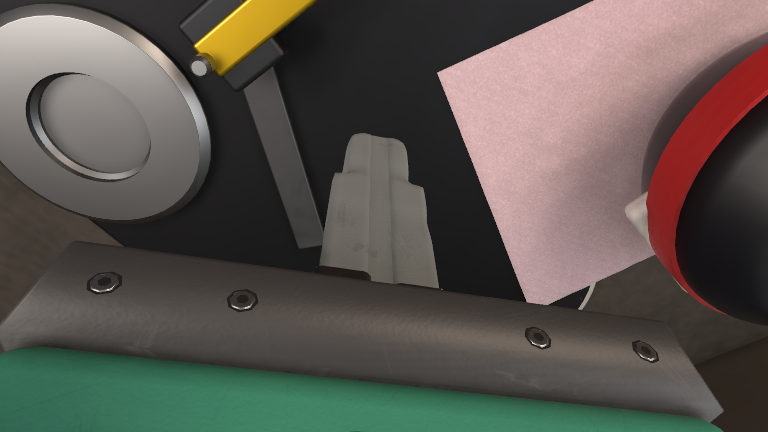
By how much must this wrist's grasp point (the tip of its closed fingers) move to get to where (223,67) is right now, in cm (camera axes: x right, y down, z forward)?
(-13.3, -10.5, 21.3)

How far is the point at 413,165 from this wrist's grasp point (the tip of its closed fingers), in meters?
0.35

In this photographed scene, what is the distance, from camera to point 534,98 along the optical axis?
1.542 feet

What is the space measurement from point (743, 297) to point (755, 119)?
160mm

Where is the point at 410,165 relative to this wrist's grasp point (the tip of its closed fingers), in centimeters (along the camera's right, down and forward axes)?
(3.4, -3.7, 34.5)

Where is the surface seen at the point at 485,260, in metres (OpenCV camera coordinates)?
(0.134, 0.059, 0.587)

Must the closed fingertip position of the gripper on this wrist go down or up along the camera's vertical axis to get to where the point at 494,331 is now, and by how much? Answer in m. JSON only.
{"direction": "down", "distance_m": 0.041}

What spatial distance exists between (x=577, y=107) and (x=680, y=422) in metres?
0.46

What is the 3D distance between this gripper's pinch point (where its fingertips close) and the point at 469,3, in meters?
0.32

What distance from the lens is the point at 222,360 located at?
0.206 feet

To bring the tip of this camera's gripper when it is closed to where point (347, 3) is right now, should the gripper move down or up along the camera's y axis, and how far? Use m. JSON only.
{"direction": "up", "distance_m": 0.178}

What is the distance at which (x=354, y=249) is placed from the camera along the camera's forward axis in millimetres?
105

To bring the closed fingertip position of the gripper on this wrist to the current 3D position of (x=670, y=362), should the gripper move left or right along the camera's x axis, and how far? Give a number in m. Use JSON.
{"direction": "right", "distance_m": 0.055}

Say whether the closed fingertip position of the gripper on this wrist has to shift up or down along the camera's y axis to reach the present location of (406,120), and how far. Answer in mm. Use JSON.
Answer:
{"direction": "up", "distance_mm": 82}

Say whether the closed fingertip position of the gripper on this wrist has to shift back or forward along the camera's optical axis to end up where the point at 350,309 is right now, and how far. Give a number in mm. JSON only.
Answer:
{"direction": "back", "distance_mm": 90}

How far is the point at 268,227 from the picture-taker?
21.58 inches

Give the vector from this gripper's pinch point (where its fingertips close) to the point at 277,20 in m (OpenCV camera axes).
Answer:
(-0.082, -0.137, 0.195)

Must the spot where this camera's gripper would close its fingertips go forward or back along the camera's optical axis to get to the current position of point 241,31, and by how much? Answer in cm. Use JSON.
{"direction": "forward", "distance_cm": 19.9}

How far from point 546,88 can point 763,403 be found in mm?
1923

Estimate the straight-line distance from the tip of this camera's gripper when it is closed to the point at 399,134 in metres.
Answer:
0.33
